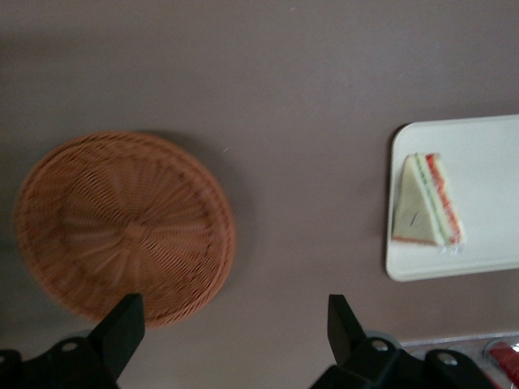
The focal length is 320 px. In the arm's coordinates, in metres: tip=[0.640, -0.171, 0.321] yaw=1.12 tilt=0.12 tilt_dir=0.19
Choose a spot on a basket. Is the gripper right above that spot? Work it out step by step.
Basket: at (122, 228)
Going straight down, the gripper lands at: (236, 178)
Offset right in the picture ≈ -0.171 m
Offset up in the picture ≈ -0.069 m
Picture right, in the arm's axes = (cos(yaw), sin(yaw)) = (cos(1.12), sin(1.12)) = (0.436, 0.900)
Picture up, in the arm's axes = (-sin(yaw), cos(yaw)) = (-0.900, 0.436)
Move = offset right × picture right + offset up × picture up = -0.171 × (0.436, 0.900) + (-0.069) × (-0.900, 0.436) = (-0.012, -0.184) m
Target = tip + move = (0.640, -0.171) + (-0.012, -0.184) = (0.628, -0.355) m
Distance to move = √((-0.012)² + (-0.184)²) = 0.184 m
Lined up (within 0.02 m)? 0.184 ≥ 0.02, so no
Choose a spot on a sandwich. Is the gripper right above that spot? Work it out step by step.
Sandwich: at (426, 203)
Going straight down, the gripper lands at: (236, 178)
Offset right in the picture ≈ 0.262 m
Offset up in the picture ≈ -0.029 m
Picture right, in the arm's axes = (cos(yaw), sin(yaw)) = (cos(1.12), sin(1.12)) = (0.436, 0.900)
Picture up, in the arm's axes = (-sin(yaw), cos(yaw)) = (-0.900, 0.436)
Move = offset right × picture right + offset up × picture up = 0.262 × (0.436, 0.900) + (-0.029) × (-0.900, 0.436) = (0.140, 0.223) m
Target = tip + move = (0.640, -0.171) + (0.140, 0.223) = (0.780, 0.052) m
Distance to move = √(0.140² + 0.223²) = 0.263 m
Lined up (within 0.02 m)? 0.263 ≥ 0.02, so no
